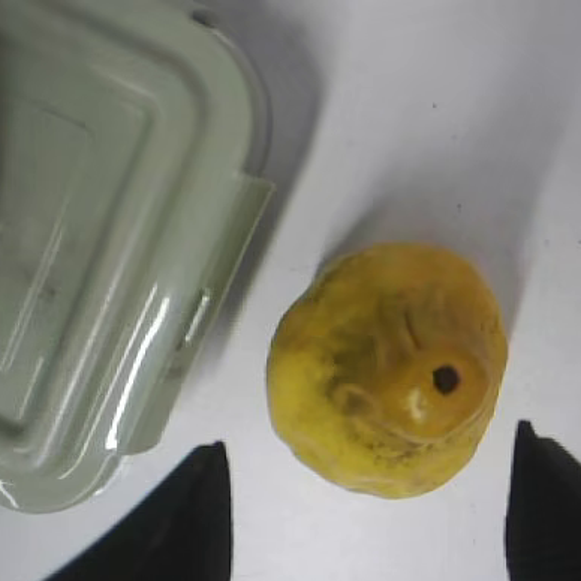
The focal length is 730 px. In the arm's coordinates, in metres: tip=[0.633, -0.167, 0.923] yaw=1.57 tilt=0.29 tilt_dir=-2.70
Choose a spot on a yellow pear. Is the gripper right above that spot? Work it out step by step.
Yellow pear: pixel (388, 360)
Spot straight below the gripper: (388, 417)
Error right in the image ≈ -0.001 m
Error up in the image ≈ 0.011 m
Image right, in the arm's axes = (cos(yaw), sin(yaw)) = (cos(1.57), sin(1.57)) = (0.001, 1.000)
Image up, in the arm's axes = (-sin(yaw), cos(yaw)) = (-1.000, 0.001)
Move = error right × image right + error up × image up = -0.001 × (0.001, 1.000) + 0.011 × (-1.000, 0.001) = (-0.011, -0.001) m
Goal = tip + move = (0.633, -0.167) + (-0.011, -0.001) = (0.622, -0.168) m
Distance to move = √((-0.011)² + (-0.001)²) = 0.011 m
Lined up (within 0.02 m)? 0.011 < 0.02, so yes
